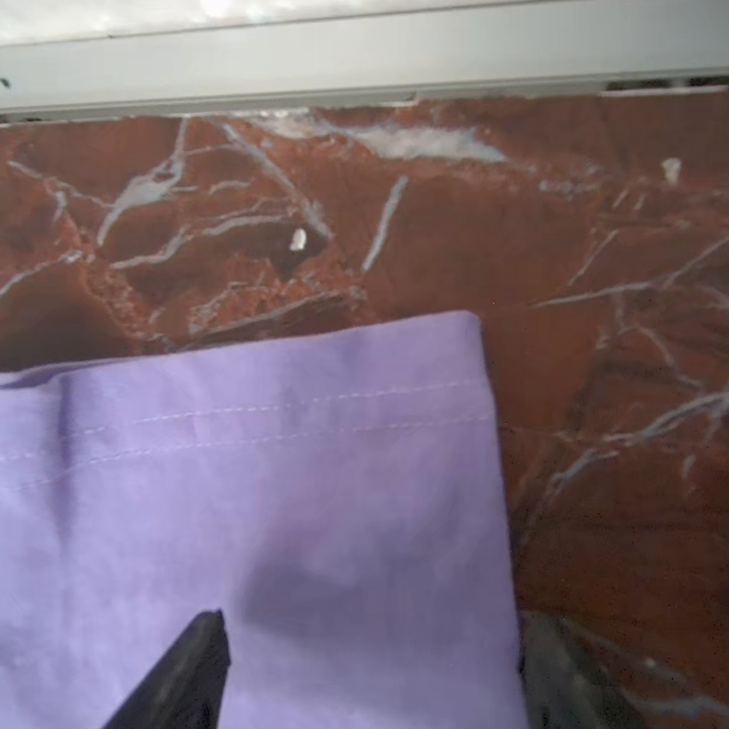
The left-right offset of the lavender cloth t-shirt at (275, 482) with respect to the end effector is 2 centimetres left.
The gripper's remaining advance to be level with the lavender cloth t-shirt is 2 centimetres.
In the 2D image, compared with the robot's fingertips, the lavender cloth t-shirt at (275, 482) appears higher.
